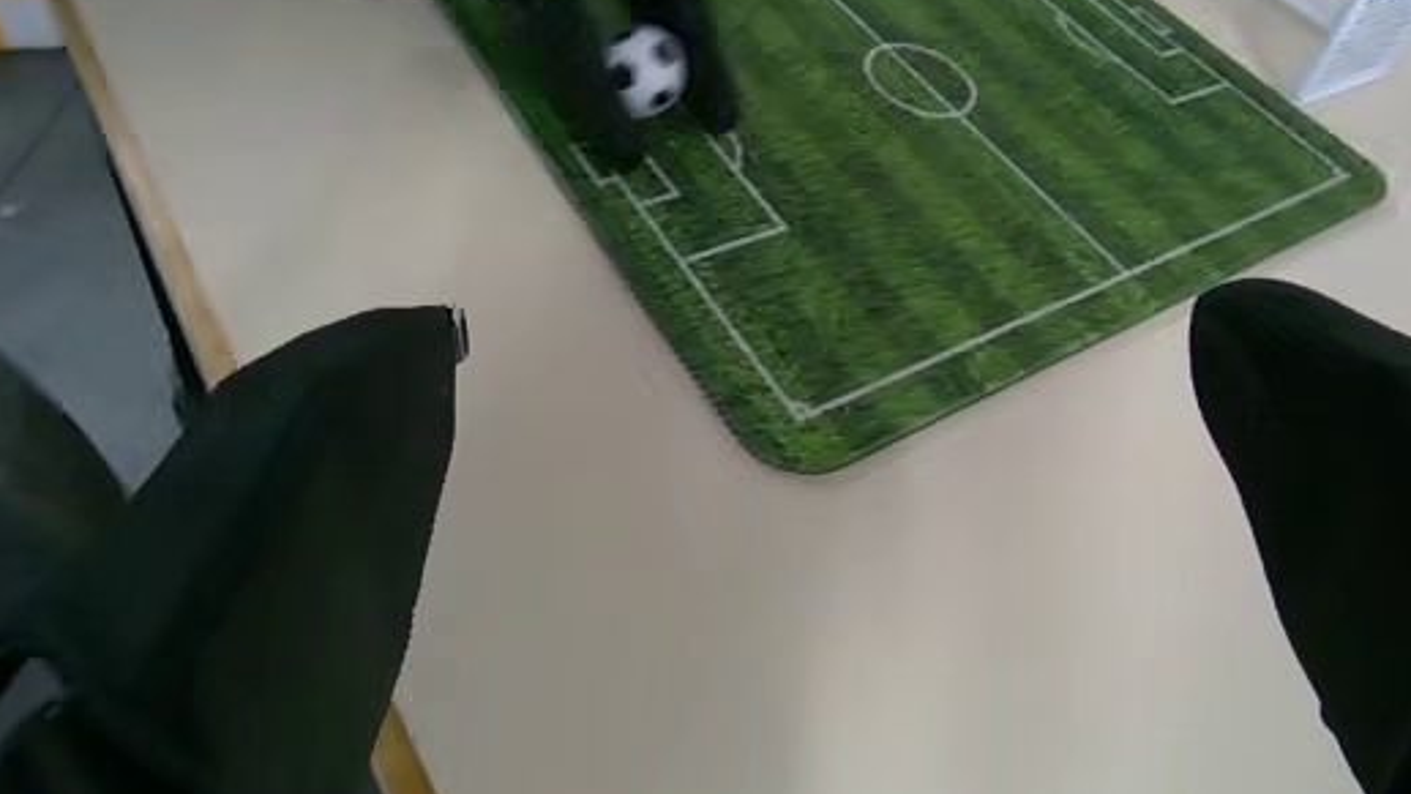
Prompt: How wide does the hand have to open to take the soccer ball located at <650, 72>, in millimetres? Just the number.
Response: 19

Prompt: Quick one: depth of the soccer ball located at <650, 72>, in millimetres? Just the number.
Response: 269

